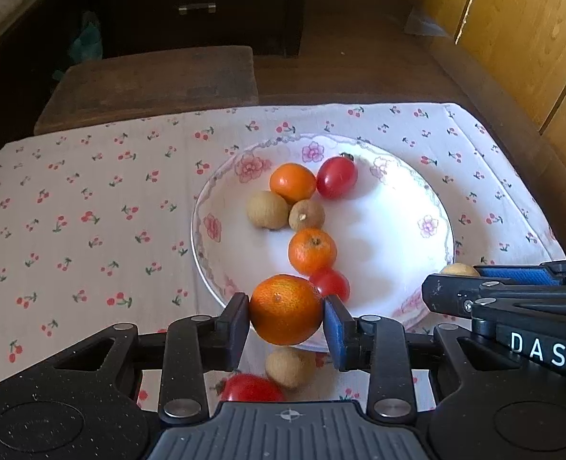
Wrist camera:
Depth estimate for the larger tomato at <337, 177>, please. It's about 27.4 cm away.
Tell me how far it is between the point at <218, 149> and the cherry-print cloth at <52, 231>. About 17.3 cm, straight-line.
Camera-to-longan at <290, 367> range? It's 19.3 cm away.
I'm wondering how far the larger tomato at <337, 177> is from the longan at <290, 367>. Estimated: 14.9 cm.
